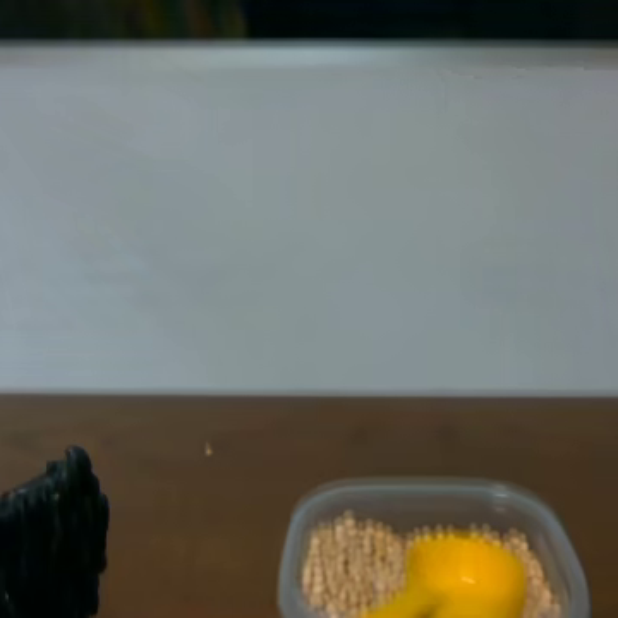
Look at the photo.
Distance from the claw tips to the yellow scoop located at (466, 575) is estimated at 24.3 cm.
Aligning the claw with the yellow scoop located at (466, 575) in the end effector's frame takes 5.3 cm to the right and 18.9 cm down.
